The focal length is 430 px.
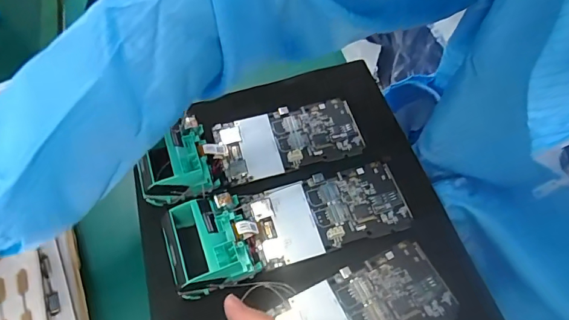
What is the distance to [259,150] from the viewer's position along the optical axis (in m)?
0.395

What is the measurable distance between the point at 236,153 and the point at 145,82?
15.7 cm

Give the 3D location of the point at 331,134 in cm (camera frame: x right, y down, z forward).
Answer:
(4.4, -2.4, 39.9)

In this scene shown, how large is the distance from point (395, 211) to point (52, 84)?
0.866 feet

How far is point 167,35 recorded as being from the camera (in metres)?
0.243

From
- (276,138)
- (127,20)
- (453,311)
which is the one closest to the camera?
(127,20)

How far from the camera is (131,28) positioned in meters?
0.237

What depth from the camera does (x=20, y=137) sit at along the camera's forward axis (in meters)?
0.222

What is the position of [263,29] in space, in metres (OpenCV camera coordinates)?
(-0.013, -0.083, 0.273)

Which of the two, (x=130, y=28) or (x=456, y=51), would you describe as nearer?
(x=130, y=28)

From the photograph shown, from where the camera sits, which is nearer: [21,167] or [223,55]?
[21,167]

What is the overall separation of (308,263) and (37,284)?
0.647 feet

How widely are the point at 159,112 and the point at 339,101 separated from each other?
20.3 cm

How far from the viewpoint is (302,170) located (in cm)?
38.2

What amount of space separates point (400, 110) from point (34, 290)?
0.382m

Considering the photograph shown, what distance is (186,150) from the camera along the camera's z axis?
0.369 metres

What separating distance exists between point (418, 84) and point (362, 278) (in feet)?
0.726

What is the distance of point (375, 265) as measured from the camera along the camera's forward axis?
13.15 inches

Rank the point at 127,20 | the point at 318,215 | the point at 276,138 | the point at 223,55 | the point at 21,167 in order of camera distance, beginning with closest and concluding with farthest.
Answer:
the point at 21,167 < the point at 127,20 < the point at 223,55 < the point at 318,215 < the point at 276,138

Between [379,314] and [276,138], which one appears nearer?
[379,314]

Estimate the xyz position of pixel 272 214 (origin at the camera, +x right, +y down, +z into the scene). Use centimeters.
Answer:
(-1.0, 4.5, 36.1)

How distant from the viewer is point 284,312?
1.040ft

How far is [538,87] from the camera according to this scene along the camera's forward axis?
0.212m
